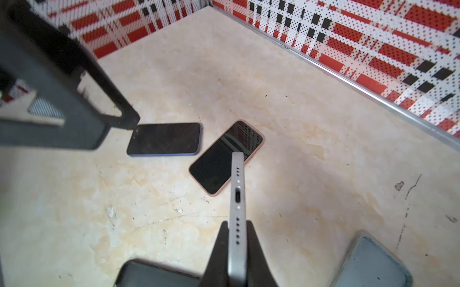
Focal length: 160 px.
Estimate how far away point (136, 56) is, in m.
0.474
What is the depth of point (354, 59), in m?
0.418
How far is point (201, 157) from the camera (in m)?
0.310
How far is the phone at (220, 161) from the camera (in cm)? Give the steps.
Actual span ≈ 14.9 cm
Edge pixels: (199, 184), (253, 127)
Span in the image = sqrt((253 - 199)^2 + (184 - 127)^2) = 79 px
Distance = focal length * actual span / span in the image = 160 * 14.9 / 79 = 30.2 cm
